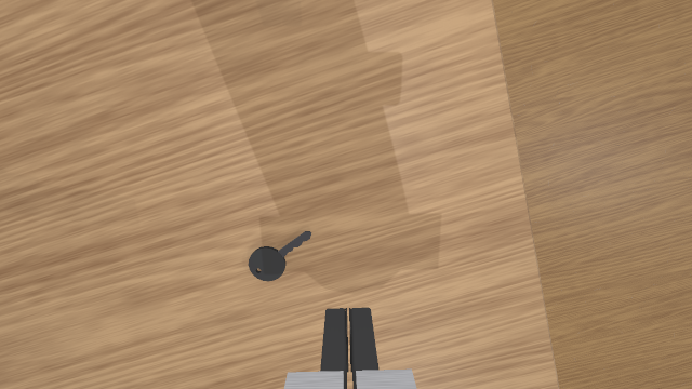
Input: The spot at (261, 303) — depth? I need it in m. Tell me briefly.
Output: Depth: 0.245m.
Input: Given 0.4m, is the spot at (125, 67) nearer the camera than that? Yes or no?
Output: Yes
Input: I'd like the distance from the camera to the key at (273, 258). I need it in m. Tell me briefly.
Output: Roughly 0.231m.
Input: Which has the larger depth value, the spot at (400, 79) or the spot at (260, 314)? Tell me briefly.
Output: Farther: the spot at (260, 314)
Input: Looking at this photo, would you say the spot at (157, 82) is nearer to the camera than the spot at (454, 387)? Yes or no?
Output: Yes
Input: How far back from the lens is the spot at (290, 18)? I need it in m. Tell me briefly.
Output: The depth is 0.192m.
